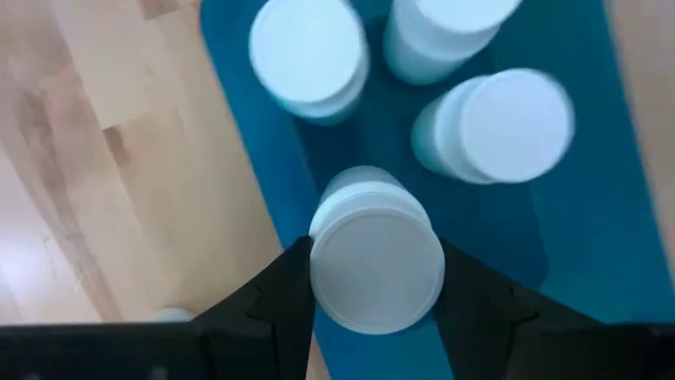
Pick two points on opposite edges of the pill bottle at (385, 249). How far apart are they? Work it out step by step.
Real size ≈ 3.5 cm
Opposite edges: (312, 252), (442, 248)
Size in pixels = √((442 - 312)² + (252 - 248)²) = 130 px
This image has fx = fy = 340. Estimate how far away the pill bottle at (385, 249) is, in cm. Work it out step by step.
Depth = focal length × real size / size in pixels = 340 × 3.5 / 130 = 9.2 cm
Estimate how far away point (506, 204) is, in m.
0.187
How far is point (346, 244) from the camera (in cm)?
9.3
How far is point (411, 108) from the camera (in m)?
0.181
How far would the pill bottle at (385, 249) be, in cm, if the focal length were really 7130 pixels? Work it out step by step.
Depth = focal length × real size / size in pixels = 7130 × 3.5 / 130 = 192.0 cm
